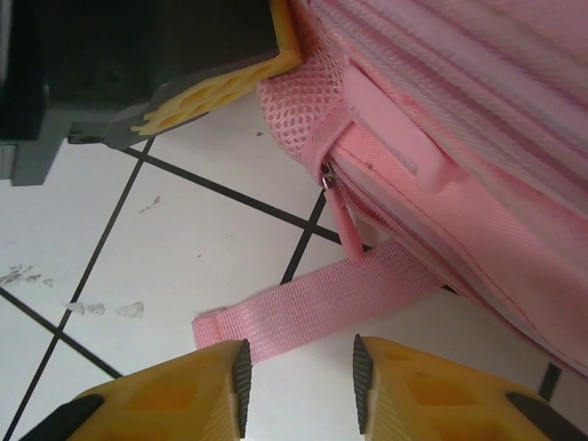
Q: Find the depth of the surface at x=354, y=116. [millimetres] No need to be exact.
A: 108 mm
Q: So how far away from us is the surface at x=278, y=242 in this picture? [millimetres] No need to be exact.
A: 159 mm
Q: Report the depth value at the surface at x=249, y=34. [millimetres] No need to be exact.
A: 91 mm
